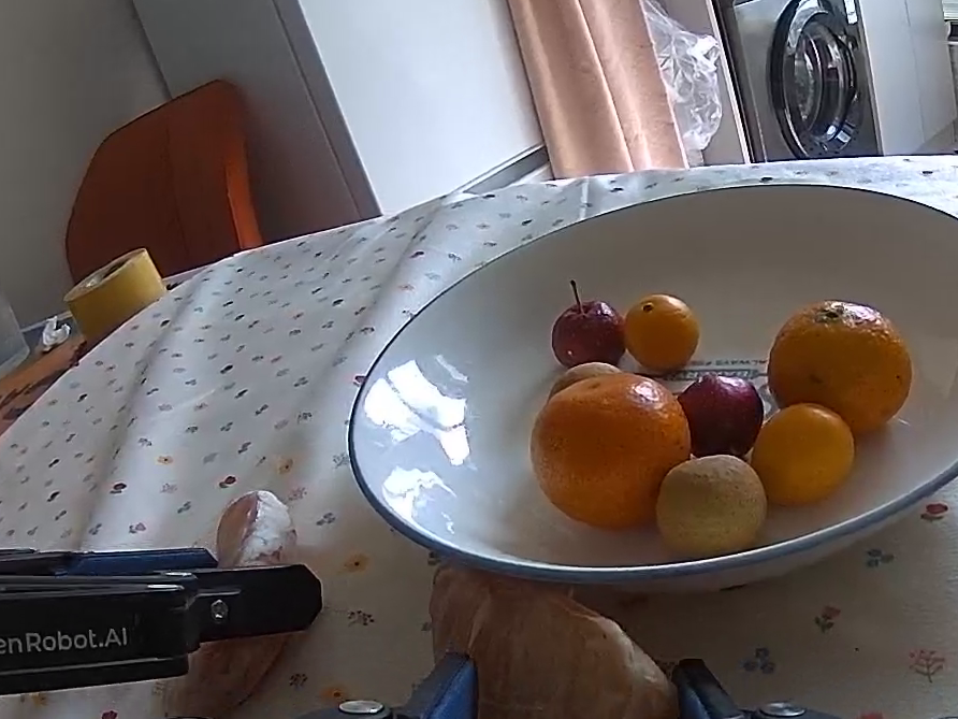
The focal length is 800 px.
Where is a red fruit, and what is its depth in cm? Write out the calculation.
Position in the image: (588, 331)
Edge pixels: (556, 319), (624, 351)
Span in the image = √((624 - 556)² + (351 - 319)²) = 75 px
Physical span ≈ 2.6 cm
Distance = focal length × physical span / span in the image = 800 × 2.6 / 75 = 27.7 cm
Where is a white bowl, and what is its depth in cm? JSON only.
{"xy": [444, 414], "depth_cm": 26.2}
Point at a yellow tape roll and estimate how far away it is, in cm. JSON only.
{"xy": [128, 283], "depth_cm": 54.3}
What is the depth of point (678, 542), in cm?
18.9
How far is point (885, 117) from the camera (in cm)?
194.8
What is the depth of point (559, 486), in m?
0.207
